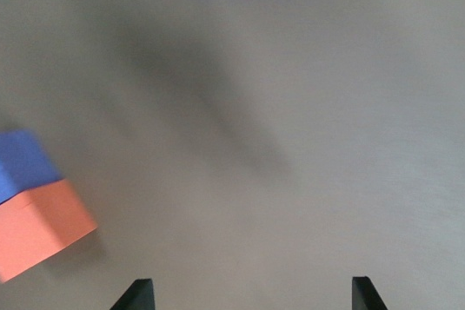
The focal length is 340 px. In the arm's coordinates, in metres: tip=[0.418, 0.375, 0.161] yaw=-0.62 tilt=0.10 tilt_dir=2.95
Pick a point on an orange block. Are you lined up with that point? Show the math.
Orange block: at (46, 217)
Going straight down, the gripper lands at: (278, 195)
Gap right in the image: about -0.211 m
Gap up in the image: about -0.013 m
Image right, in the arm's axes = (cos(yaw), sin(yaw)) = (cos(-0.62), sin(-0.62)) = (0.814, -0.581)
Image up, in the arm's axes = (-sin(yaw), cos(yaw)) = (0.581, 0.814)
Move = gap right * image right + gap up * image up = -0.211 * (0.814, -0.581) + (-0.013) * (0.581, 0.814) = (-0.179, 0.112) m
Target = tip + move = (0.418, 0.375) + (-0.179, 0.112) = (0.239, 0.487) m
Length of the move = sqrt((-0.179)^2 + 0.112^2) = 0.211 m
Lined up (within 0.02 m)? 0.211 >= 0.02, so no
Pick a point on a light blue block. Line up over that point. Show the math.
Light blue block: at (25, 168)
Going straight down, the gripper lands at: (278, 195)
Gap right in the image: about -0.237 m
Gap up in the image: about 0.030 m
Image right, in the arm's axes = (cos(yaw), sin(yaw)) = (cos(-0.62), sin(-0.62)) = (0.814, -0.581)
Image up, in the arm's axes = (-sin(yaw), cos(yaw)) = (0.581, 0.814)
Move = gap right * image right + gap up * image up = -0.237 * (0.814, -0.581) + 0.030 * (0.581, 0.814) = (-0.175, 0.162) m
Target = tip + move = (0.418, 0.375) + (-0.175, 0.162) = (0.243, 0.537) m
Length of the move = sqrt((-0.175)^2 + 0.162^2) = 0.238 m
Lined up before moving (within 0.02 m)? 0.238 >= 0.02, so no
